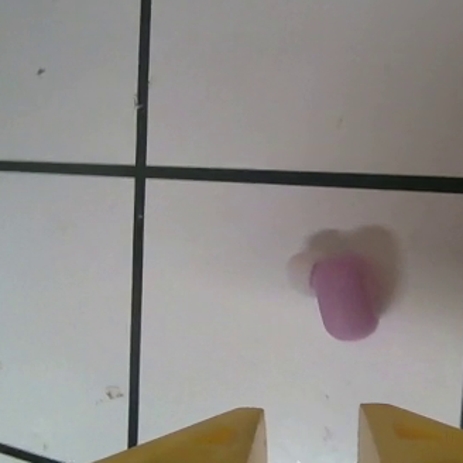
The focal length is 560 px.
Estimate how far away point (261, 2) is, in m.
0.150
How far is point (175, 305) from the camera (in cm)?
16.5
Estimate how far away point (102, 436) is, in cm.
17.9
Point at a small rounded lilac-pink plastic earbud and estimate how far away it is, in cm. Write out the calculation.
Position in the image: (336, 278)
Edges: (328, 257), (341, 339)
Span in the image = sqrt((341 - 328)**2 + (339 - 257)**2) = 83 px
True span ~ 2.2 cm
Depth = focal length * true span / span in the image = 560 * 2.2 / 83 = 14.8 cm
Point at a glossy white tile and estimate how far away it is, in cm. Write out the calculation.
Position in the image: (28, 283)
Edges: (24, 448), (31, 175)
Span in the image = sqrt((31 - 24)**2 + (448 - 175)**2) = 273 px
True span ~ 9.4 cm
Depth = focal length * true span / span in the image = 560 * 9.4 / 273 = 19.3 cm
